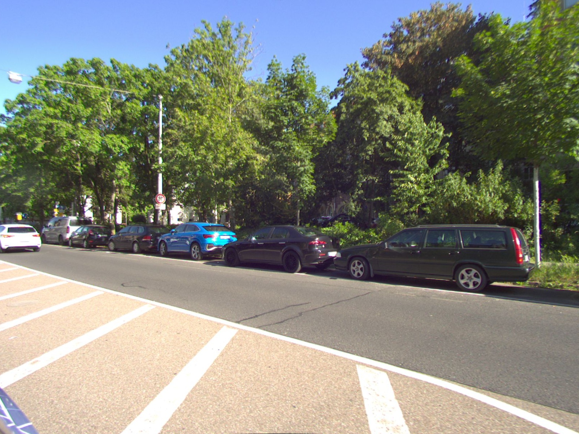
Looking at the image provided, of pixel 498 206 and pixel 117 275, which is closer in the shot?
pixel 117 275

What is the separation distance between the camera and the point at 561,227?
42.3 ft

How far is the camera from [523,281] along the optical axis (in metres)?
7.33

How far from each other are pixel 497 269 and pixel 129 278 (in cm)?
973

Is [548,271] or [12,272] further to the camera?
[12,272]

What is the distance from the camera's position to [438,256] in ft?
27.0

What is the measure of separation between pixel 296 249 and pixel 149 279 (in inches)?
175

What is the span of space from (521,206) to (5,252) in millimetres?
22291

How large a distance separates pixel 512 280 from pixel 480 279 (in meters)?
0.63

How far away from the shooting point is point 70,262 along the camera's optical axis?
617 inches

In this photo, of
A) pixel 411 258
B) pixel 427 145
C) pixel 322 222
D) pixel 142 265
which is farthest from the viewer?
pixel 322 222

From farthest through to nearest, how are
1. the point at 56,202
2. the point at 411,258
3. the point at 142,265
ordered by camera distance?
the point at 56,202, the point at 142,265, the point at 411,258

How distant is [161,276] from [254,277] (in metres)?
2.92

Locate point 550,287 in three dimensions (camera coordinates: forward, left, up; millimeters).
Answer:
(8767, -6213, -1627)

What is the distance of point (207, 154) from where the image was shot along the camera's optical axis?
1861cm

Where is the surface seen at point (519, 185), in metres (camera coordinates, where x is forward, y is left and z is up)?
(14.75, -9.26, 1.25)

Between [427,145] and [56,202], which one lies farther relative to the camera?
[56,202]

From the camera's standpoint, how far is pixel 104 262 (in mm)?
16414

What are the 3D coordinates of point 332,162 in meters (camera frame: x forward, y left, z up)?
(22.04, -2.63, 3.22)

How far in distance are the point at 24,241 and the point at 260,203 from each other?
14.1m

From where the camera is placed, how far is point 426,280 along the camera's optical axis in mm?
8426

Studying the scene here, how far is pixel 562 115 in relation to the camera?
9168mm

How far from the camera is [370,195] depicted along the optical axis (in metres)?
20.7
